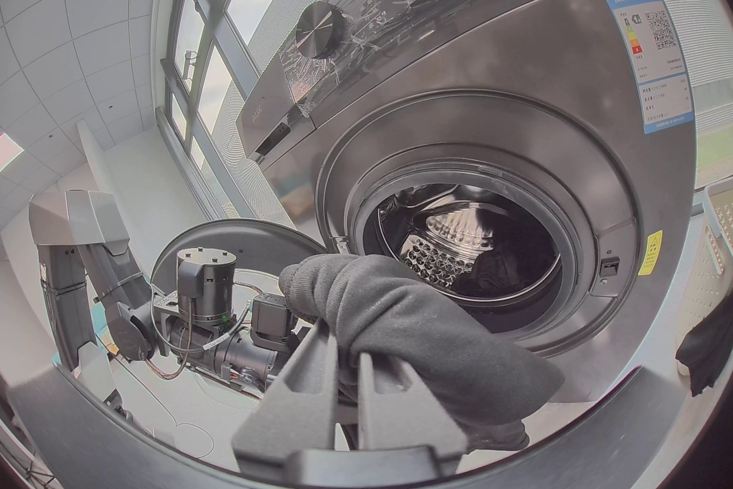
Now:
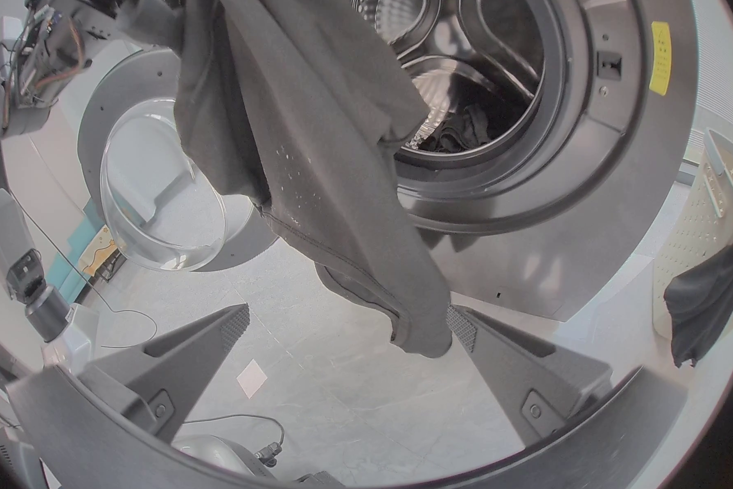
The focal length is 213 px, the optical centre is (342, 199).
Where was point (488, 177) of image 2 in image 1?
[523, 330]
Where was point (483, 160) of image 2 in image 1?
[518, 307]
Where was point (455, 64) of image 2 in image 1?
[483, 201]
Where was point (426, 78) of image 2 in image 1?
[458, 213]
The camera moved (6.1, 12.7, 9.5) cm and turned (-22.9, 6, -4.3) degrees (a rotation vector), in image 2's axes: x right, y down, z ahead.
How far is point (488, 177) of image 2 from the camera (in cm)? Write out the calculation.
In image 1: (523, 330)
Lens distortion: too large to triangulate
Depth: about 20.5 cm
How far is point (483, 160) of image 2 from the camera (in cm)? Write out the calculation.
In image 1: (518, 307)
Lens distortion: too large to triangulate
Depth: about 24.6 cm
